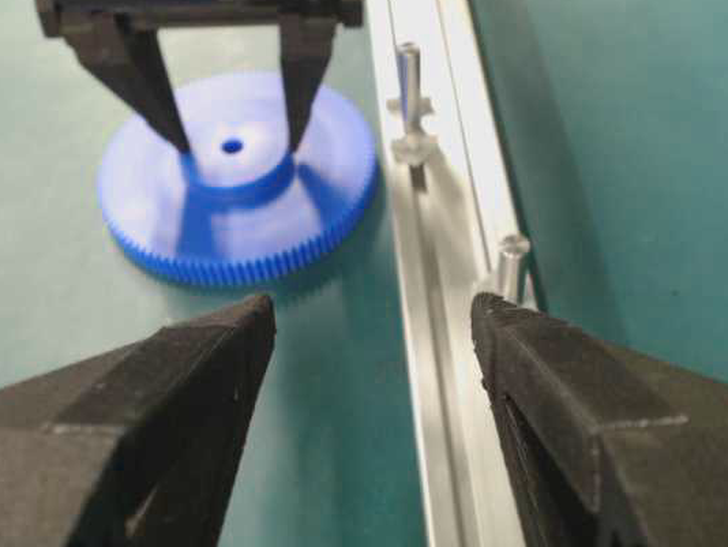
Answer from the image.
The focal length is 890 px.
Query: how far between the spot at column 675, row 0 and the spot at column 348, row 429
[A] 14.2 inches [B] 8.1 inches
Result: [A] 14.2 inches
Query: Which is nearer to us in this shot, the spot at column 201, row 296 or the spot at column 675, row 0?
[A] the spot at column 675, row 0 [B] the spot at column 201, row 296
Result: [B] the spot at column 201, row 296
Query: What depth does the camera see the spot at column 405, row 75 at?
[A] 17.2 inches [B] 35.6 inches
Result: [A] 17.2 inches
Query: Depth check: is the spot at column 117, row 435 in front of the spot at column 321, row 293 from the camera's point of view?
[A] No [B] Yes
Result: [B] Yes
Query: Checking: how far is the spot at column 348, row 429 from my camera right now?
[A] 30.4 inches [B] 21.4 inches [C] 43.3 inches [D] 15.0 inches
Result: [D] 15.0 inches
Query: Let me know the depth of the spot at column 546, row 109.
[A] 33.9 inches [B] 19.8 inches
Result: [B] 19.8 inches
Query: Roughly how far is the spot at column 321, row 293 from the spot at column 201, row 296 in the actual scene?
[A] 4.6 inches [B] 2.3 inches
Result: [B] 2.3 inches
